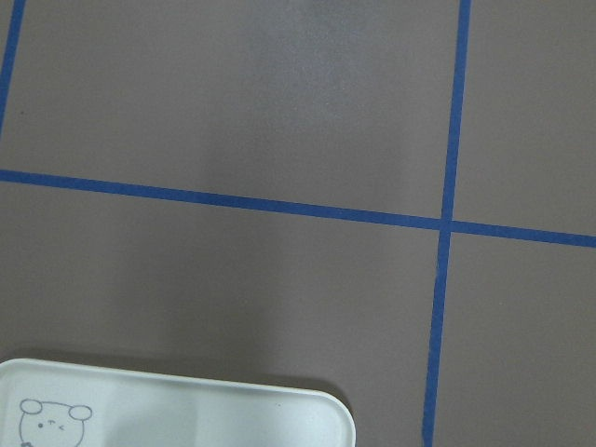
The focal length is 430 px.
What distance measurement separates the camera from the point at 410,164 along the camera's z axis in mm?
379

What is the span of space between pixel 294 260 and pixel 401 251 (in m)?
0.09

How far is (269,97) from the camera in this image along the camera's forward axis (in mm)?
380

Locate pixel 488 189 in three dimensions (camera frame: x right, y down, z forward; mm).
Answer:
(168, -29, 379)

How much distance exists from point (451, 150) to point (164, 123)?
0.833 ft

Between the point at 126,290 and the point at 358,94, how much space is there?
0.867ft

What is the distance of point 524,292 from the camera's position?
1.227 ft

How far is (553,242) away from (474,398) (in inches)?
6.00

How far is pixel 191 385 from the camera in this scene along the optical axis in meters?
0.36

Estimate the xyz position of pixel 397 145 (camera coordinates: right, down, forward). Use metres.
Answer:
(0.087, -0.067, 0.380)

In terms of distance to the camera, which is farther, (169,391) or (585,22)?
(585,22)

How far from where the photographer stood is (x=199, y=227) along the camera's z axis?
372mm

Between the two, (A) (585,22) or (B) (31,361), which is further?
(A) (585,22)

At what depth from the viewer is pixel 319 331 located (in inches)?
14.50

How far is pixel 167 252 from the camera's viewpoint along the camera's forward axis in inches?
14.57

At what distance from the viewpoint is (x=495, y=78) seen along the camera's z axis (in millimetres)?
386

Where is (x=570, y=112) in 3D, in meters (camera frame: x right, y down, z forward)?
(0.245, -0.099, 0.385)

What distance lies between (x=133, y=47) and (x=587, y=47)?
40.9cm

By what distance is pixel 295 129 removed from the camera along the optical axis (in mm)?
379

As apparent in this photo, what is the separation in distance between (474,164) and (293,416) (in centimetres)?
26.8
